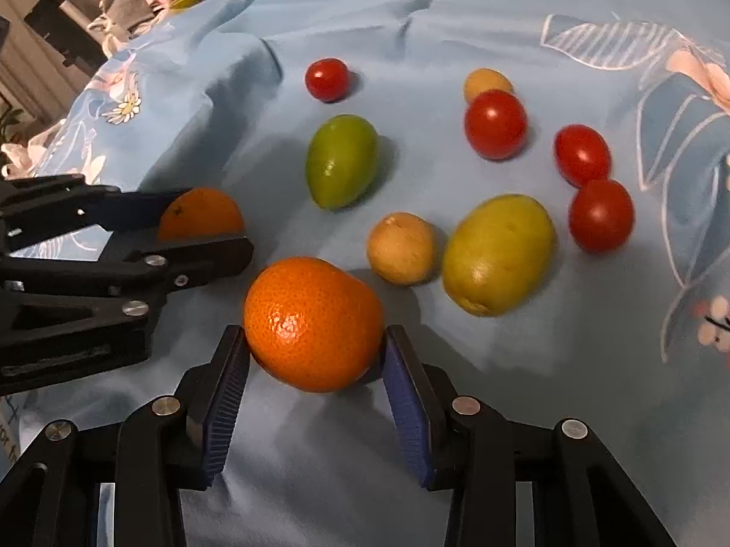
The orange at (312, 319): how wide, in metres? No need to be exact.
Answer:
Just about 0.04m.
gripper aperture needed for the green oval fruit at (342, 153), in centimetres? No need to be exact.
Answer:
It measures about 3cm.
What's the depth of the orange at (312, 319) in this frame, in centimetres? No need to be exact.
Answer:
Depth: 10cm.
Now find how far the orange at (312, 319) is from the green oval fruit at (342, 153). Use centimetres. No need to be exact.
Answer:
Estimated: 8cm.
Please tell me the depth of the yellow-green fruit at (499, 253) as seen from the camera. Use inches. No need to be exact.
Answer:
The camera is 4in from the yellow-green fruit at (499, 253).
